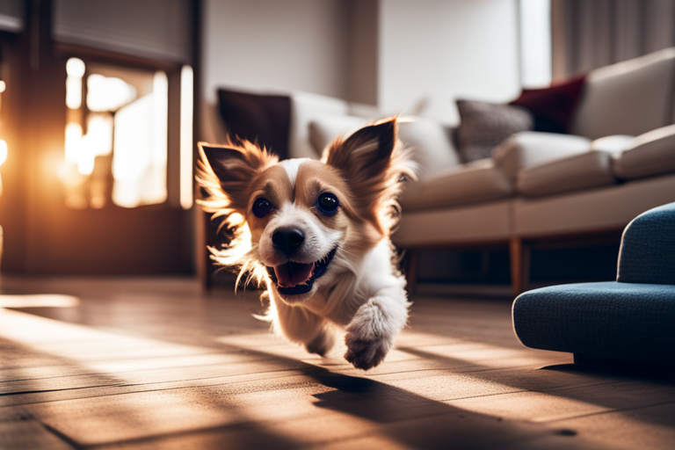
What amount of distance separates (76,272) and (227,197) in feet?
16.0

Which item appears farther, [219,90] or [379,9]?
[379,9]

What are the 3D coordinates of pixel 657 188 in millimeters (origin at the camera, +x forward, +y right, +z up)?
(2162, 1236, 141)

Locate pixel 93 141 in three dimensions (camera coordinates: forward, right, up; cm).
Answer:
(568, -247, 85)

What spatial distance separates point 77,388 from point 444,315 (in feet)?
4.85

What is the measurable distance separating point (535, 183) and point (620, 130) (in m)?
1.13

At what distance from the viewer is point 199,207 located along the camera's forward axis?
3592mm

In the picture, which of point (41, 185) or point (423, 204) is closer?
point (423, 204)

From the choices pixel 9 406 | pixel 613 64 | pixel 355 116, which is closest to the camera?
pixel 9 406

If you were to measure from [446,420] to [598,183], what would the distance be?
1.98 m

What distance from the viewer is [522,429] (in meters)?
0.68

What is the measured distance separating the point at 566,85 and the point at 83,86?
441cm

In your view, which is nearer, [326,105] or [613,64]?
[326,105]

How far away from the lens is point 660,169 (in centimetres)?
218

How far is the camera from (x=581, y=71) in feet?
17.8

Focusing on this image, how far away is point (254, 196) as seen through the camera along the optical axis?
4.02 ft

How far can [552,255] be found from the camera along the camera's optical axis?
352cm

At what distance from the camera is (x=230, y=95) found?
336 cm

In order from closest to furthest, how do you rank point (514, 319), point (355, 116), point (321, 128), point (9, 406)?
point (9, 406)
point (514, 319)
point (321, 128)
point (355, 116)

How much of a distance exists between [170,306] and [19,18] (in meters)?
4.02

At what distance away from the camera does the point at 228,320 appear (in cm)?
206

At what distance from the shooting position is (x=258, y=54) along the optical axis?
5.98 meters

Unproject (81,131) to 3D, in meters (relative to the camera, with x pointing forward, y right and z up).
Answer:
(5.56, -2.54, 0.93)
